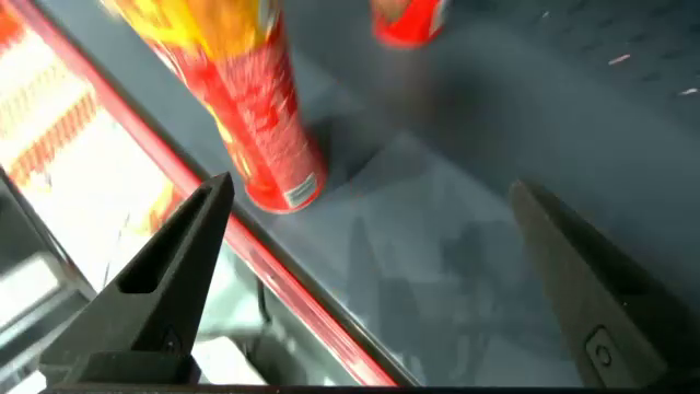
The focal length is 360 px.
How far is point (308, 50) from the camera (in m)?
0.367
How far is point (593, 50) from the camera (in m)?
0.337
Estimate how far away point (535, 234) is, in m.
0.105
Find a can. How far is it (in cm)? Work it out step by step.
Location: (409, 20)
Edge pixels: (373, 24), (443, 24)
Size in pixels = 443 - 373 = 70 px
Physical size ≈ 6.8 cm
Depth = focal length · physical size / size in pixels = 360 · 6.8 / 70 = 35.0 cm
